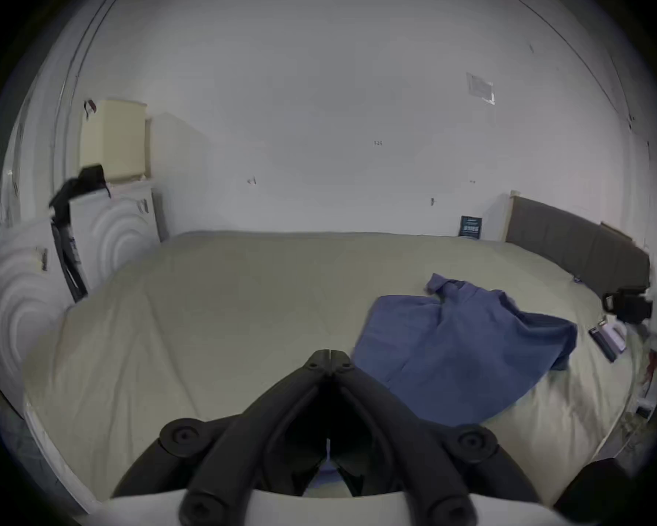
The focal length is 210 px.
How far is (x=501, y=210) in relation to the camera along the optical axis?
1.042 m

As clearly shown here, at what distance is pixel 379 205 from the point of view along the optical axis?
40.99 inches

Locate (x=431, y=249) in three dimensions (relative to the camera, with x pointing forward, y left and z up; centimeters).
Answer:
(81.4, -43.4, 5.9)

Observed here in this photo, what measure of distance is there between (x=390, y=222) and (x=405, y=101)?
0.668 metres

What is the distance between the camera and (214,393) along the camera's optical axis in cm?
23.4

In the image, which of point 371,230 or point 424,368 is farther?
point 371,230

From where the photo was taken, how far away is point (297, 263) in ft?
2.136

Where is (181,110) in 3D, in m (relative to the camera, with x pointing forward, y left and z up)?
(0.775, 0.835, 0.868)

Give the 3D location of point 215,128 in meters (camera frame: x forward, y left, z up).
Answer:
(0.850, 0.597, 0.708)

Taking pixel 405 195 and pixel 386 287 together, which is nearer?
pixel 386 287

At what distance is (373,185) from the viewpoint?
100.3 centimetres

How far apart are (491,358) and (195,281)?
2.392 ft

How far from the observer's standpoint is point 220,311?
41.1 cm

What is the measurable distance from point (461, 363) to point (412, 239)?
733mm

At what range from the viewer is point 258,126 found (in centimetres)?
86.4

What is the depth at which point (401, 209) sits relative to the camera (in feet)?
3.444

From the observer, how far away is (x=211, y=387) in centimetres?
24.2

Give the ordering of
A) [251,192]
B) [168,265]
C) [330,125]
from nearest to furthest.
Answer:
1. [168,265]
2. [330,125]
3. [251,192]

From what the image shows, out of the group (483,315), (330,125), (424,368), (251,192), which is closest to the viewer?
(424,368)

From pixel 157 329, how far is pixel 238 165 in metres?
0.896

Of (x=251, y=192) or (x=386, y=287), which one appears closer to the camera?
(x=386, y=287)

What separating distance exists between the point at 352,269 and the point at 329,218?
0.511m

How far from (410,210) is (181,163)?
1319 millimetres
